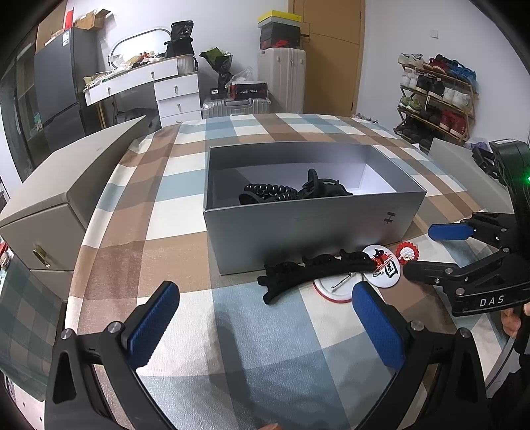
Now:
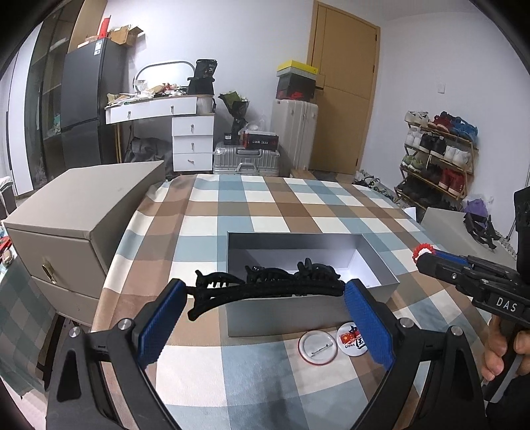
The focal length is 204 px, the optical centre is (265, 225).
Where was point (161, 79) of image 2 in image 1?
[137, 50]
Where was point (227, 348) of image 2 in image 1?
[220, 291]
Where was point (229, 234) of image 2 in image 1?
[212, 149]
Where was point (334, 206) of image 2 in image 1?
[333, 134]
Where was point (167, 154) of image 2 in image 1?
[154, 120]
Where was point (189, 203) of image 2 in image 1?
[174, 147]
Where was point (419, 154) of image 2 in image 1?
[416, 96]
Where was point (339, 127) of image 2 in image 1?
[329, 72]
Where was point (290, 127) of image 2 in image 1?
[278, 74]
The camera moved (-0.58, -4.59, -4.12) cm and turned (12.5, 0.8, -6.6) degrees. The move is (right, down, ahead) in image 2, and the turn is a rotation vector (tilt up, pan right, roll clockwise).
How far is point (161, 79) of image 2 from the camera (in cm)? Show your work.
Match in image 1: (137, 50)
Lens distortion: too large to triangulate
Depth by eye ≈ 135.4 cm
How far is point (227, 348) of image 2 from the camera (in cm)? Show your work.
Match in image 1: (220, 291)
Lens distortion: too large to triangulate
Depth by eye ≈ 17.2 cm
